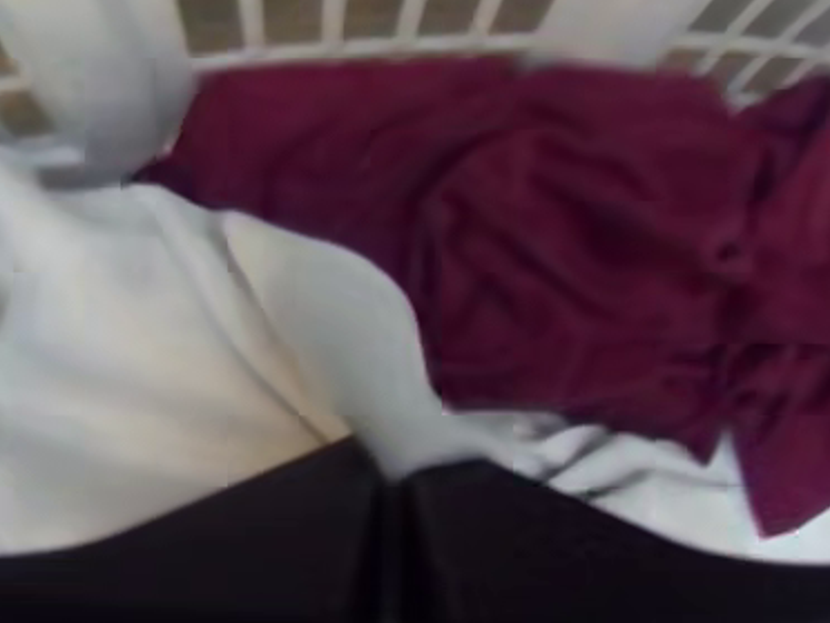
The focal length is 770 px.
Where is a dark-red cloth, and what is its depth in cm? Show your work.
Location: (654, 251)
Edge pixels: (516, 408), (652, 75)
Size in the image = sqrt((652 - 516)**2 + (408 - 75)**2) = 360 px
Actual size ~ 11.1 cm
Depth = focal length * actual size / size in the image = 770 * 11.1 / 360 = 23.7 cm
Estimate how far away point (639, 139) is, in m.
0.219
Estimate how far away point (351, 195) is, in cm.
20.8
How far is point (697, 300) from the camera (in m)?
0.231
